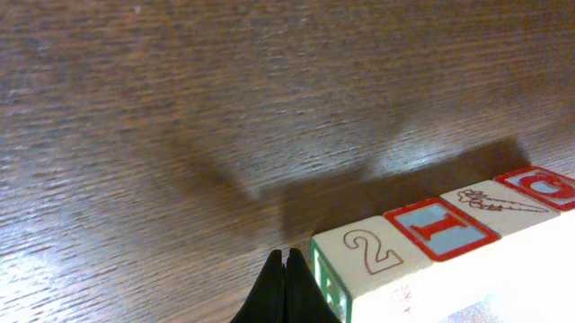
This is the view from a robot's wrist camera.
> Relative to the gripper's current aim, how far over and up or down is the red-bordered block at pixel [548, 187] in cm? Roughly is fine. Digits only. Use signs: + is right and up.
[11, 1]
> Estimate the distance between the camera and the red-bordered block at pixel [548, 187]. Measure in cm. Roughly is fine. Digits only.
12
